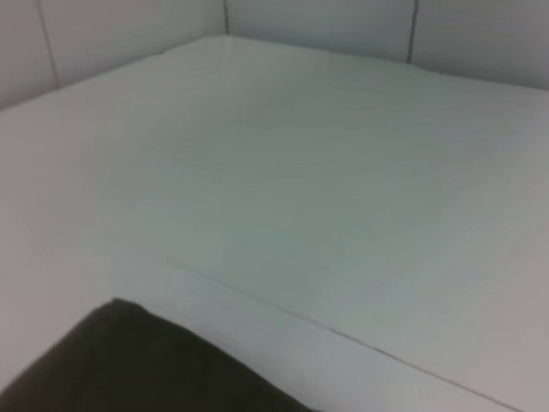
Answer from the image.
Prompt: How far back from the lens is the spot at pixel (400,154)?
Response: The spot at pixel (400,154) sits about 57.8 cm away.

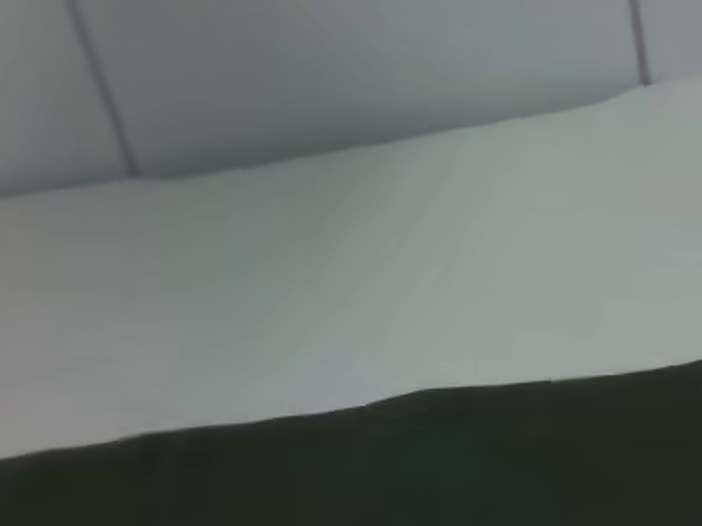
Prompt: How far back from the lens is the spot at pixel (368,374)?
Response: The spot at pixel (368,374) sits about 56.0 cm away.

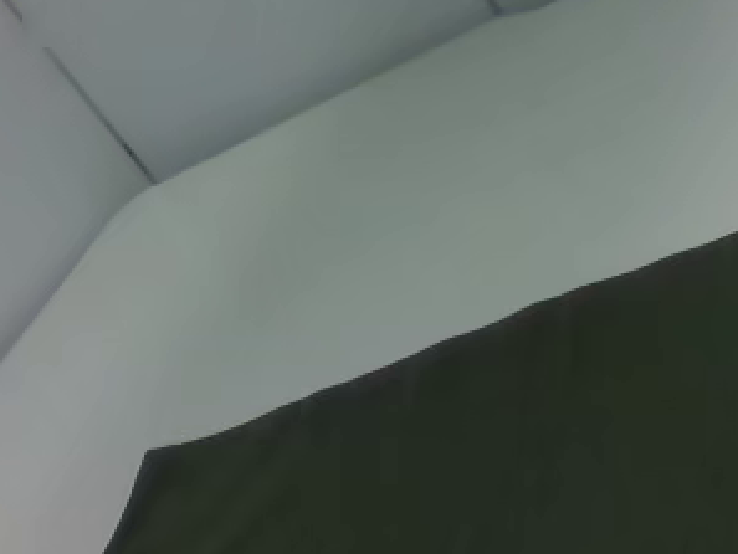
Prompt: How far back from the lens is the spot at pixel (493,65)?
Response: The spot at pixel (493,65) sits about 96.3 cm away.

